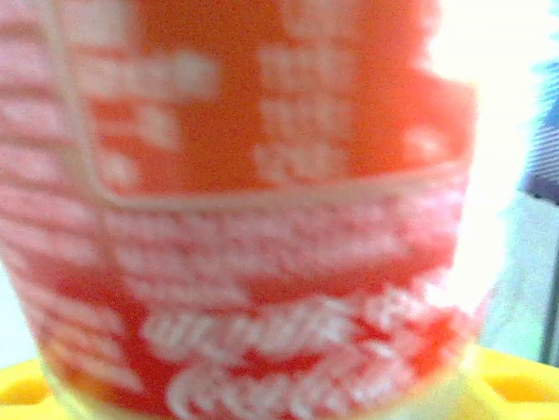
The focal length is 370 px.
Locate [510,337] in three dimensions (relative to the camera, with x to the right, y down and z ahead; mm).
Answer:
(260, 143, 420)

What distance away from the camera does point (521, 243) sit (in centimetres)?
51.0

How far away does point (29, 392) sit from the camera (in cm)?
7.0

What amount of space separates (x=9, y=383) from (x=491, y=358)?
95 mm

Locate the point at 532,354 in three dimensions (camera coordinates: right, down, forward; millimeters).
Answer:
(275, 157, 407)

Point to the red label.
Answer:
(255, 222)

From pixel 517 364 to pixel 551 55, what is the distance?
0.592 meters

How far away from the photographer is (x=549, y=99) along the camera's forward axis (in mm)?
544

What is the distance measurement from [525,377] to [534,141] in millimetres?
642

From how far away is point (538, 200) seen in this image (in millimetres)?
570

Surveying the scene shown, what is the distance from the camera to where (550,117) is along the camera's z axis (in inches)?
21.92

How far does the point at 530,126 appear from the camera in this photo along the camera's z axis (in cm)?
57.8

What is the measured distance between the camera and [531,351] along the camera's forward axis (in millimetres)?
409

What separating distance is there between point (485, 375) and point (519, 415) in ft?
0.044

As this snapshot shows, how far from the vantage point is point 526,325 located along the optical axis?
43.0cm
